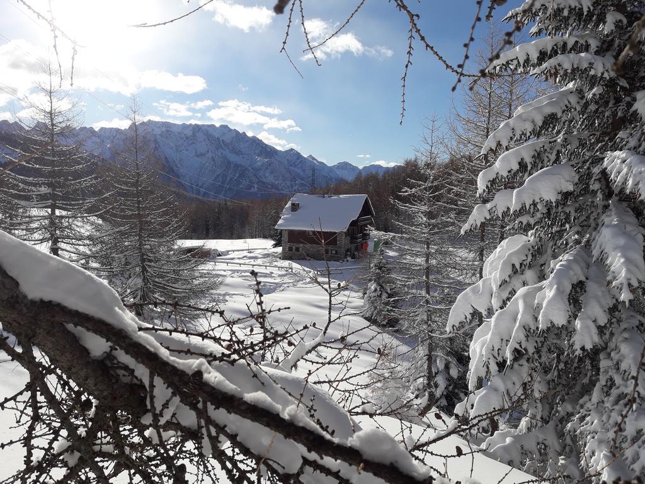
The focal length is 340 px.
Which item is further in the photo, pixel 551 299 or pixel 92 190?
pixel 92 190

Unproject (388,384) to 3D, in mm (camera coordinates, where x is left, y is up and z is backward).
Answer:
(-2371, -5138, -12312)

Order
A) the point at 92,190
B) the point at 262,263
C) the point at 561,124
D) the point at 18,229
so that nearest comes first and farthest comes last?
the point at 561,124 < the point at 18,229 < the point at 92,190 < the point at 262,263

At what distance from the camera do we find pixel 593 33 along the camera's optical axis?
4.84 m

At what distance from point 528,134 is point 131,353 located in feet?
18.1

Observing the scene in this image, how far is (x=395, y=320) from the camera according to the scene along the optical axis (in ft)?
66.1

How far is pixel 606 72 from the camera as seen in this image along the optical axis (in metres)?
4.39

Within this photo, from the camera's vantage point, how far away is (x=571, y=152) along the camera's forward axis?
200 inches

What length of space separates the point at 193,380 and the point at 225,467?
33 centimetres

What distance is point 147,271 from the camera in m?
13.2

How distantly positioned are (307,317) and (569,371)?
44.6 feet

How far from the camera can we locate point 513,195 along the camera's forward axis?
191 inches

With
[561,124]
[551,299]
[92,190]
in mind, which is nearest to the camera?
[551,299]

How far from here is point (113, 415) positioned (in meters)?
1.52

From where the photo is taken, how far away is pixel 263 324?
6.95 feet

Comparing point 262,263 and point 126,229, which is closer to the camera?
point 126,229

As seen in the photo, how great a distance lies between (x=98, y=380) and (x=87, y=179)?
14.5 metres

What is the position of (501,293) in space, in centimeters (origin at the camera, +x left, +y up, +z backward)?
(-282, -81, -540)

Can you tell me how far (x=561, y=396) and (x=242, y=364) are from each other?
5775 mm

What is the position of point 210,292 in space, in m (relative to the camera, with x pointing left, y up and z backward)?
(6.07, -2.70, -18.45)

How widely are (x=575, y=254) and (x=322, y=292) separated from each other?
783 inches

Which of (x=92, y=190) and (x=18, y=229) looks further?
(x=92, y=190)

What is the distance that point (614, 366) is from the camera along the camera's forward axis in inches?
180
